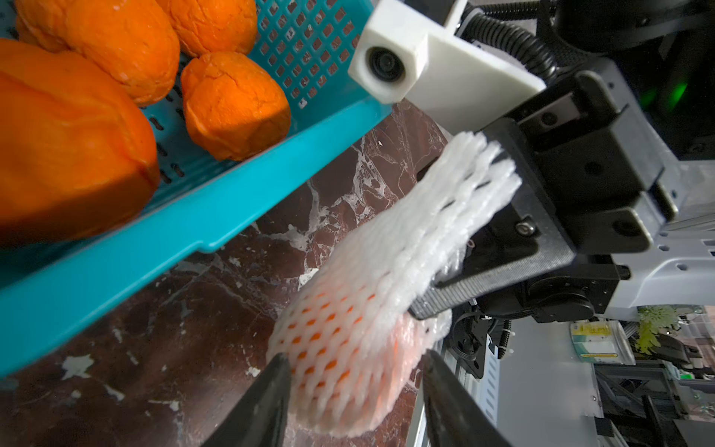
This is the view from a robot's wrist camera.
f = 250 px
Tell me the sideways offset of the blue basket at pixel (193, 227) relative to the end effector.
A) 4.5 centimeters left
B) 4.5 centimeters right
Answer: A)
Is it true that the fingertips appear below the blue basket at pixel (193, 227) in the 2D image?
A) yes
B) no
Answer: A)
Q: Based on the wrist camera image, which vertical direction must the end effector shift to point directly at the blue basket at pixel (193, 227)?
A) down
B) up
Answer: B)
